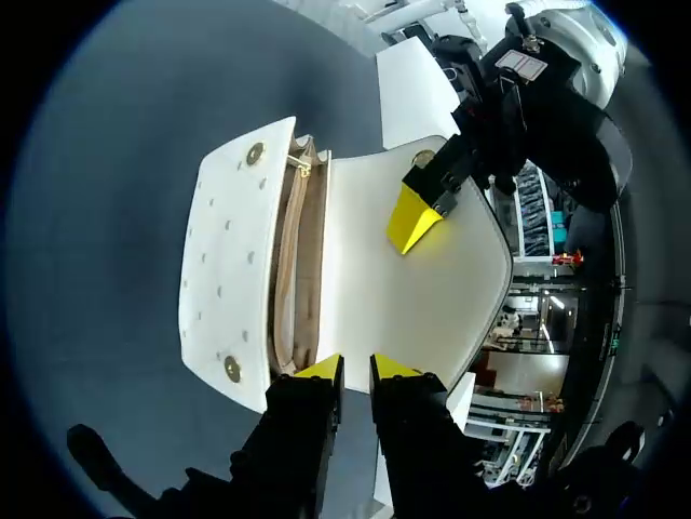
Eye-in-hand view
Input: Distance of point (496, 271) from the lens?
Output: Point (496, 271) sits about 4.5 in away.
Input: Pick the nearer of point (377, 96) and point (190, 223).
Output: Should be point (190, 223).
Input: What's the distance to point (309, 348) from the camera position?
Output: Depth: 6.2 in.
